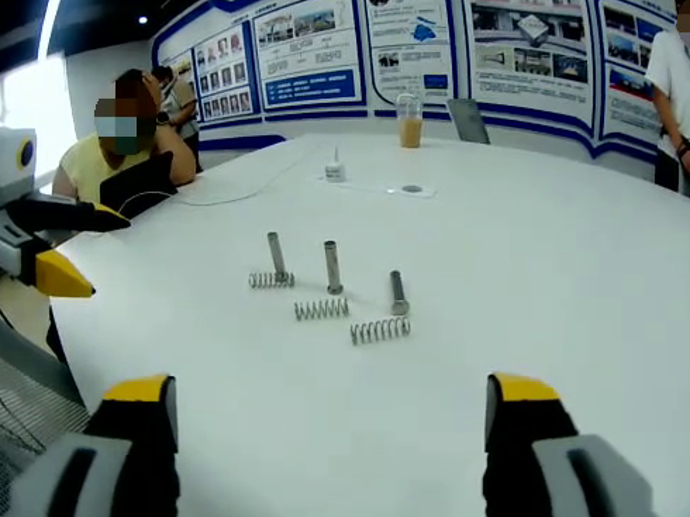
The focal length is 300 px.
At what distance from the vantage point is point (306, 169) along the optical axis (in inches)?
29.05

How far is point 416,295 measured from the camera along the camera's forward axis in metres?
0.301

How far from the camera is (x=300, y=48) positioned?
2170 millimetres

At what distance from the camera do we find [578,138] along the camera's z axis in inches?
58.46

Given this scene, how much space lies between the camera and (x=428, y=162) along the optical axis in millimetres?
727

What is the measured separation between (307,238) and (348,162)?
0.420 m

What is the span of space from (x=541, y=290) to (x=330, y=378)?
0.246 meters

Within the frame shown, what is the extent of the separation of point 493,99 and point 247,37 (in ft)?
8.108

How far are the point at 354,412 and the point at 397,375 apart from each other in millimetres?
47

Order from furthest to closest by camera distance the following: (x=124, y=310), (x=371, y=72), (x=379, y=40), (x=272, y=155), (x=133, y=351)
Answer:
(x=371, y=72)
(x=379, y=40)
(x=272, y=155)
(x=124, y=310)
(x=133, y=351)

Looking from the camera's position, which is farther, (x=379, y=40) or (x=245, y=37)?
(x=245, y=37)

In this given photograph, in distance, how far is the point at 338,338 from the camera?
0.848ft

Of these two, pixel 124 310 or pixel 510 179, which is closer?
pixel 124 310

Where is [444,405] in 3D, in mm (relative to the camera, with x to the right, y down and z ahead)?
(73, 108, 190)

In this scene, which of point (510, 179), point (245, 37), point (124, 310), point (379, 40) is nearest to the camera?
point (124, 310)

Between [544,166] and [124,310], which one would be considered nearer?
[124,310]

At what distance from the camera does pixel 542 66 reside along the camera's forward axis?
135.4 centimetres

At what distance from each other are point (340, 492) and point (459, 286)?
23.6 centimetres

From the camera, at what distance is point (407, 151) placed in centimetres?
84.5

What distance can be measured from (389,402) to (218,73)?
3.733m

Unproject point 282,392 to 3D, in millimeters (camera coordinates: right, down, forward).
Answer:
(-48, 105, 211)

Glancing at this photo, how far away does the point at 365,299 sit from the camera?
0.303m

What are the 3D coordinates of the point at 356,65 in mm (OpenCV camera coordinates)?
(113, -1566, 2048)
